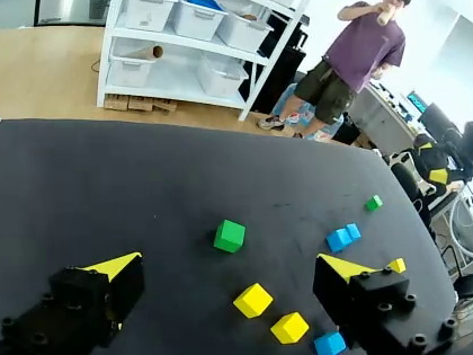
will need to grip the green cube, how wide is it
About 39 mm
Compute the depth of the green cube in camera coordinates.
About 294 mm
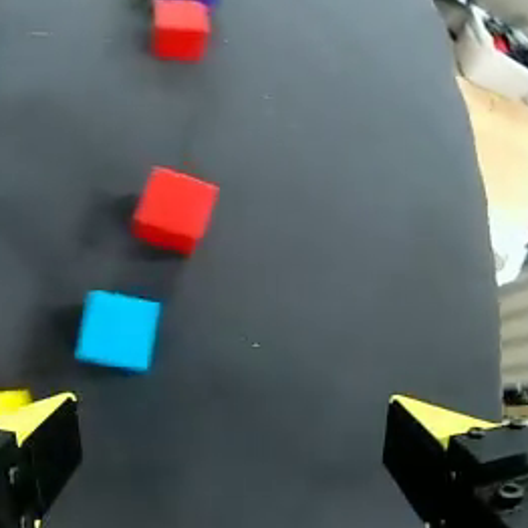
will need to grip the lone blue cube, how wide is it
About 33 mm
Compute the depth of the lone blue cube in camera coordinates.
About 173 mm
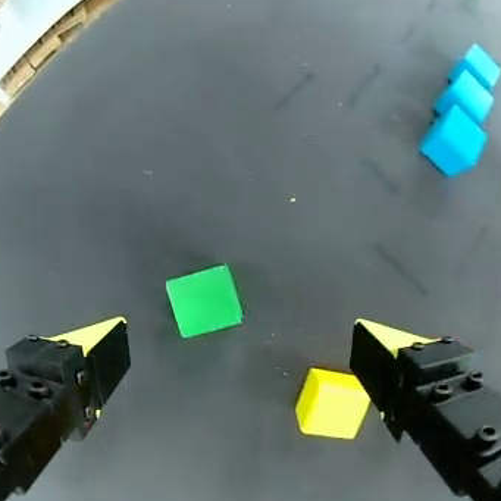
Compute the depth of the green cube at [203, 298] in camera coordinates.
About 144 mm
